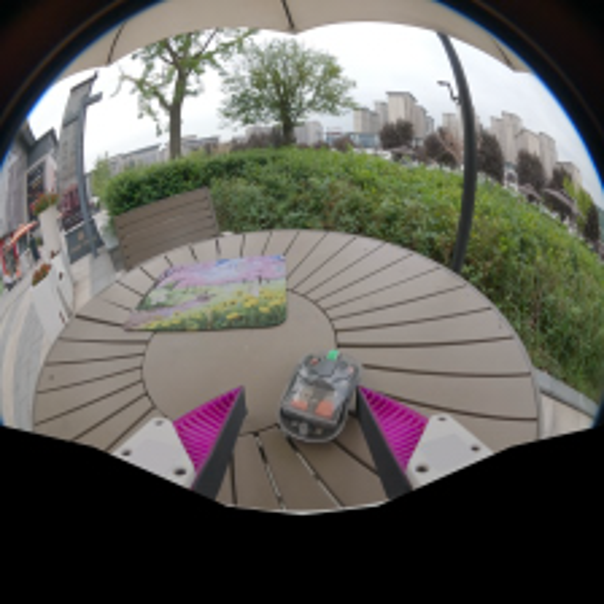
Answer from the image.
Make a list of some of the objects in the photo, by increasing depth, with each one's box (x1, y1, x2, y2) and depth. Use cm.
colorful landscape mouse pad: [124, 256, 286, 332], 37.5 cm
black metal pole: [437, 32, 477, 272], 49.6 cm
brown slatted chair: [116, 189, 221, 270], 89.0 cm

